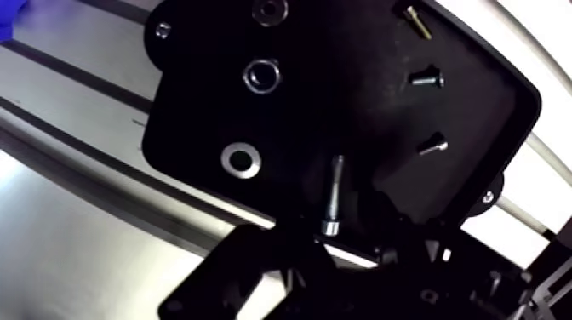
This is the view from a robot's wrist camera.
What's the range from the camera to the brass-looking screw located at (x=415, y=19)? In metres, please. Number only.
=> 0.140
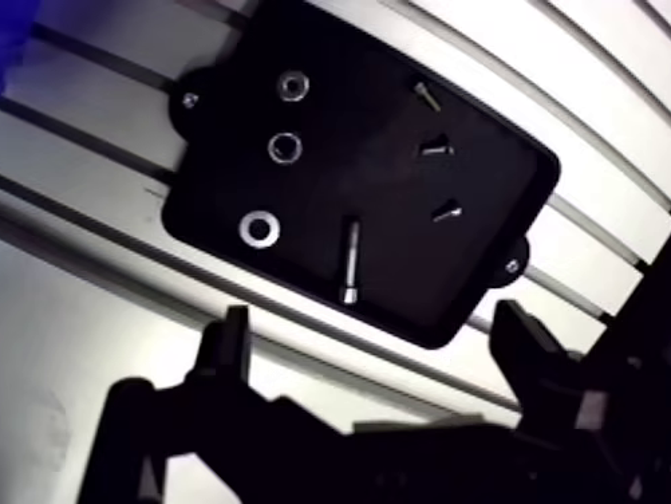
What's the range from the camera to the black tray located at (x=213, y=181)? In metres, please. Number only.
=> 0.286
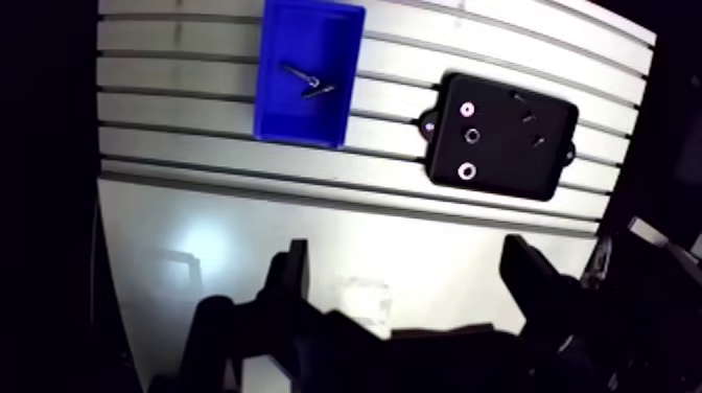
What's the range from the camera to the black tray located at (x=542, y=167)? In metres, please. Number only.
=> 0.520
